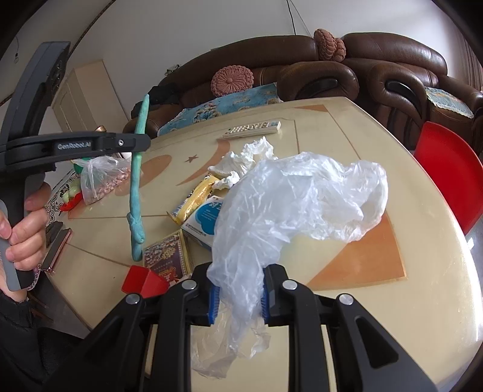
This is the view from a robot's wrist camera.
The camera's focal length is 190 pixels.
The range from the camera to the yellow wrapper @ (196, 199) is 24.5 centimeters.
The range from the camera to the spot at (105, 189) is 47.0 centimeters.
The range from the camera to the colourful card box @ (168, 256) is 18.4 centimeters.
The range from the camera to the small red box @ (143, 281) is 13.1 centimeters.
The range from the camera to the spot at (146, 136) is 16.6 centimeters.
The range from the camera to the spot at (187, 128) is 71.1 centimeters.
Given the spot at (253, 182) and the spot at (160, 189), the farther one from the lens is the spot at (160, 189).
